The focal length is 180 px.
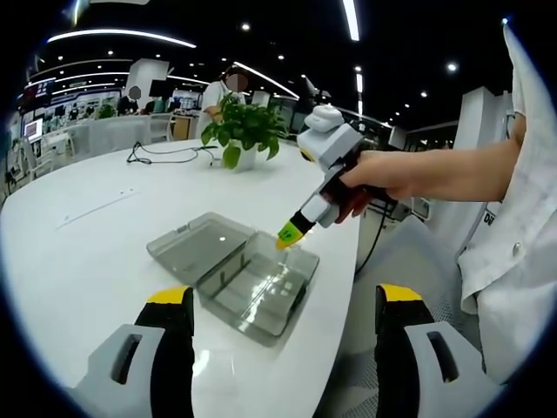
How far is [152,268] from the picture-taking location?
0.739 feet

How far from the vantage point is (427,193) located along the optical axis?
0.562ft

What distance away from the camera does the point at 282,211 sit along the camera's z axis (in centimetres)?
50.6

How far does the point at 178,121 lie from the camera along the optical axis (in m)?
3.633

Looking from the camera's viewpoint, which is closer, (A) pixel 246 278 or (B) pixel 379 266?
(A) pixel 246 278

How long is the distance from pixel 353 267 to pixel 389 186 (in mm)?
223

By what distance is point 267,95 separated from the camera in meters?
4.697

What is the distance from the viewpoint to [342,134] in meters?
0.200

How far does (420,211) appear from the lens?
6.703ft

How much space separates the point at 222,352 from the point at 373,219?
2.878 metres

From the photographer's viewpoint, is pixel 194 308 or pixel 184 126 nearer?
pixel 194 308

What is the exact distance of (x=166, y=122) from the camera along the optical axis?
227.5 cm

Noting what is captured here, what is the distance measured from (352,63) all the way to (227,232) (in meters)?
4.477

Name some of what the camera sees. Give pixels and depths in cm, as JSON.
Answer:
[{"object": "box", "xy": [217, 262], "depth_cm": 25.2}]

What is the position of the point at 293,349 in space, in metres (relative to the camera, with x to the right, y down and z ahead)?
(0.014, 0.177, 0.180)

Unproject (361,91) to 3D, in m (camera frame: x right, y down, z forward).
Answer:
(2.174, -3.225, 3.955)

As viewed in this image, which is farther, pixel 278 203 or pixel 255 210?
pixel 278 203

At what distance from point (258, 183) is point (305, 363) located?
57.7 cm
